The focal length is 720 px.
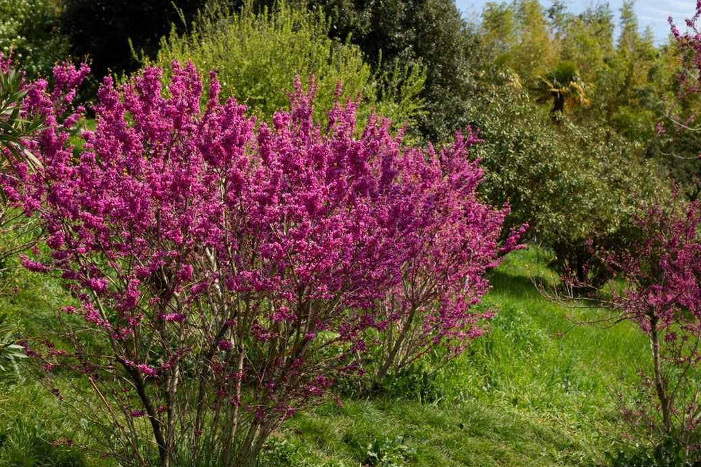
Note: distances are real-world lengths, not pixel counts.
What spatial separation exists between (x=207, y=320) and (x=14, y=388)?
209 cm

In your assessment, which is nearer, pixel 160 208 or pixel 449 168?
pixel 160 208

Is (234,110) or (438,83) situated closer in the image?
(234,110)

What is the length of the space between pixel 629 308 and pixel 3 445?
15.9 ft

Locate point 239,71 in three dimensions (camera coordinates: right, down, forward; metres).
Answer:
(-1.80, -2.66, 11.98)

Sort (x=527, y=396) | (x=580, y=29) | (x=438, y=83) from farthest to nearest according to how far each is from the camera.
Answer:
(x=580, y=29) → (x=438, y=83) → (x=527, y=396)

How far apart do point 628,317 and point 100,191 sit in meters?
4.76

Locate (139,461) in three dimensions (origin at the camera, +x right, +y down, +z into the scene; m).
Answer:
(-1.16, 1.26, 4.07)

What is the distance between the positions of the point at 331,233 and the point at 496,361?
5815mm

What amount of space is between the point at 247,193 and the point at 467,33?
19.7m

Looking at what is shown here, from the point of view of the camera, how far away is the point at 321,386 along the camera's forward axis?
158 inches

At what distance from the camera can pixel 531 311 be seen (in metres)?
11.7

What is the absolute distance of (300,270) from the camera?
3.57m

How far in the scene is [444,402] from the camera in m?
7.38

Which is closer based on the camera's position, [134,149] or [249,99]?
[134,149]

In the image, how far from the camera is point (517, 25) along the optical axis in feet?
138

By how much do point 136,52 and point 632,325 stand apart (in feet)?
53.0

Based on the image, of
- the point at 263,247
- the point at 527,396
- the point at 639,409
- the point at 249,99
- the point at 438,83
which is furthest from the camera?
the point at 438,83

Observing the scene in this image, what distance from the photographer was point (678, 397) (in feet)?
26.5

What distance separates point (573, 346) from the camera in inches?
405

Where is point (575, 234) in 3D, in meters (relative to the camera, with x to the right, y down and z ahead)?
(4.76, 0.03, 15.01)

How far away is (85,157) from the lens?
3760 millimetres

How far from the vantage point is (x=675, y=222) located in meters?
6.56
